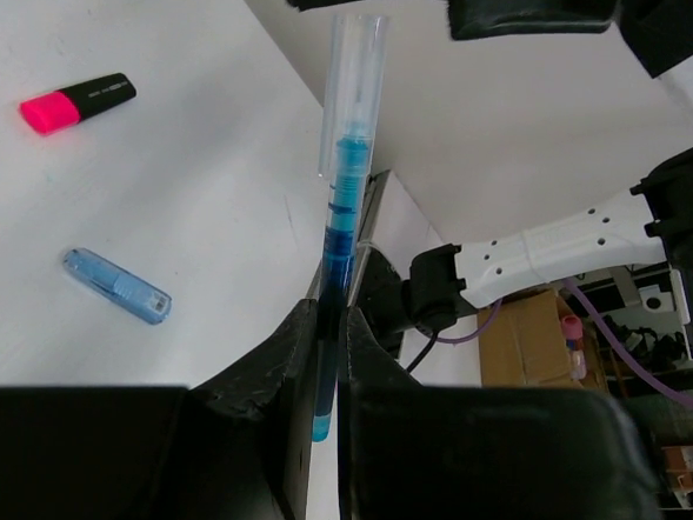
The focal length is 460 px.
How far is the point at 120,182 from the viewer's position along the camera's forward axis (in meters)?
0.389

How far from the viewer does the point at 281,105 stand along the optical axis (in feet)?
2.024

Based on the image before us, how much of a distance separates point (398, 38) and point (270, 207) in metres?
0.332

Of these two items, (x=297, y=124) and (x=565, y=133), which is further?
(x=565, y=133)

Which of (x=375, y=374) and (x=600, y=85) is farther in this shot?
(x=600, y=85)

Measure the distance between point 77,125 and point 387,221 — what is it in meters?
0.463

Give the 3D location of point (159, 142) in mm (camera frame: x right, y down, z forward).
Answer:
(-177, -111, 435)

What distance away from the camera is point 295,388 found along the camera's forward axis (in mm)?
79

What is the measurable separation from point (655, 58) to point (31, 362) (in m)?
0.414

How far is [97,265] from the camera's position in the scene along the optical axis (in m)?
0.339

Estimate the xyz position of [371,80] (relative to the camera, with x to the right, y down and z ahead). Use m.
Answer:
(0.006, -0.044, 0.113)

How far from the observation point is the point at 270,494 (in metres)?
0.064

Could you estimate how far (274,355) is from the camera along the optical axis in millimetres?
97

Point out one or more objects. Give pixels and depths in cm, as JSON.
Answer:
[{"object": "pen", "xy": [344, 175], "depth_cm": 12.2}]

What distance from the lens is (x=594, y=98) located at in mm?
649

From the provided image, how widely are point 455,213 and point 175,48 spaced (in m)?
0.536

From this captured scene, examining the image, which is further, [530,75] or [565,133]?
[565,133]

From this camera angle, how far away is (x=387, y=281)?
26.30 inches
